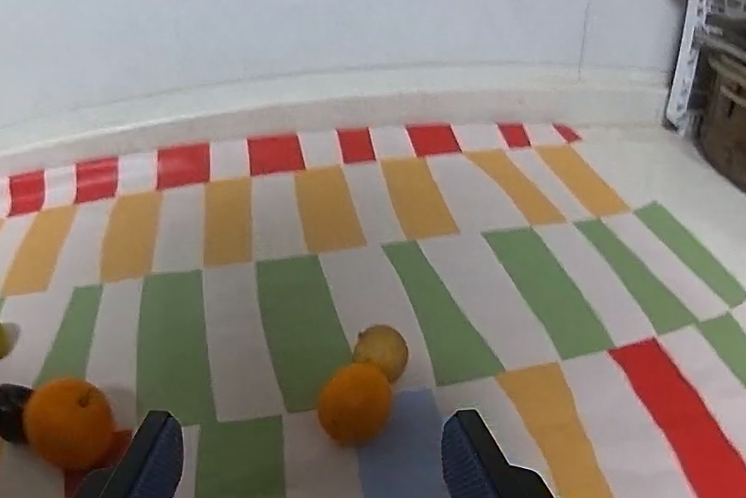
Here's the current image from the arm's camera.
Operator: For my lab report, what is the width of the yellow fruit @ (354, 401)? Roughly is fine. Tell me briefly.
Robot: The yellow fruit @ (354, 401) is roughly 33mm across.
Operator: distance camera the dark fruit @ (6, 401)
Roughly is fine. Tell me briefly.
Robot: From the lens, the dark fruit @ (6, 401) is about 206mm away.
